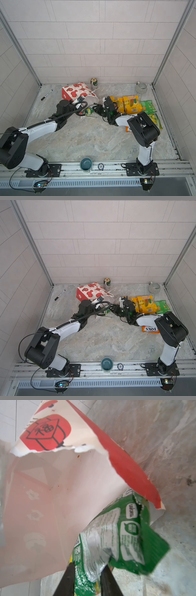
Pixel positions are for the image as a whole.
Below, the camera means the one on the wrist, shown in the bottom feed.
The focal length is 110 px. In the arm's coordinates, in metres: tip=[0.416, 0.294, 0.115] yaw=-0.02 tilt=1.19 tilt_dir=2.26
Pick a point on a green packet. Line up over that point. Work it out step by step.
Green packet: pixel (114, 535)
Spot straight below the gripper: (91, 567)
Offset right in the picture ≈ 0.025 m
Offset up in the picture ≈ 0.023 m
Picture right, in the arm's axes = (cos(yaw), sin(yaw)) = (cos(-0.02), sin(-0.02)) = (1.000, -0.020)
Picture up, in the arm's axes = (-sin(yaw), cos(yaw)) = (0.020, 1.000)
Move = offset right * picture right + offset up * picture up = 0.025 * (1.000, -0.020) + 0.023 * (0.020, 1.000) = (0.025, 0.022) m
Target = tip + move = (0.416, 0.294) + (0.025, 0.022) = (0.441, 0.316) m
Distance to move = sqrt(0.025^2 + 0.022^2) = 0.033 m
Lined up before moving (within 0.02 m)? 0.033 >= 0.02, so no
